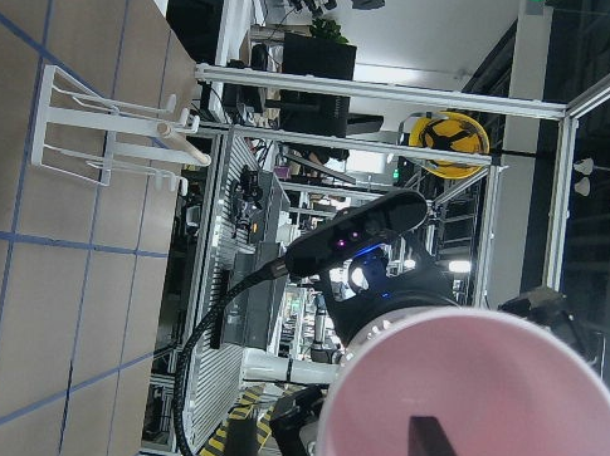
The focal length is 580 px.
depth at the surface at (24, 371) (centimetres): 79.0
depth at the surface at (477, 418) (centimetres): 20.5
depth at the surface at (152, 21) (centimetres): 111.7
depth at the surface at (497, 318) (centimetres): 18.6
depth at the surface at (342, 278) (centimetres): 34.2
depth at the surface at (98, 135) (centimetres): 93.3
